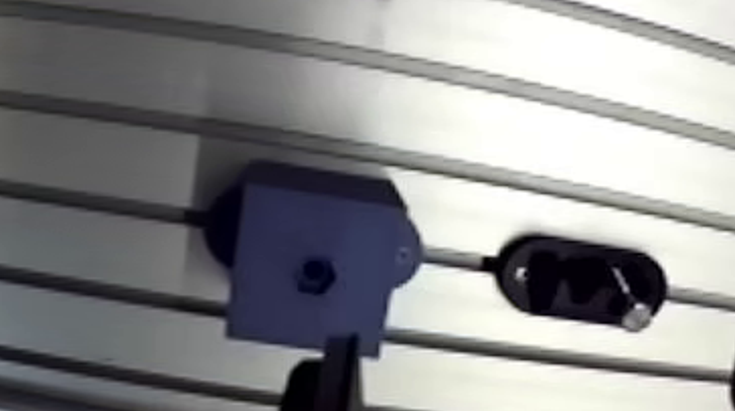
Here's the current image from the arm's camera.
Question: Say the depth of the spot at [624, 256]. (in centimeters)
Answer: 42.9 cm.

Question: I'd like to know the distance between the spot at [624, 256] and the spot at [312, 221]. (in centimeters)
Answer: 19.0 cm.

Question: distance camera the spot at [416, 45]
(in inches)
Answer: 15.9 in.

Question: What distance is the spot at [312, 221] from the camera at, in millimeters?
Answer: 350 mm.

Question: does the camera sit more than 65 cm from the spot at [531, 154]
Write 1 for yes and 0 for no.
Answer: 0

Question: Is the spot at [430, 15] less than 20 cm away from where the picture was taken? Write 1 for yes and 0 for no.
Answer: 0

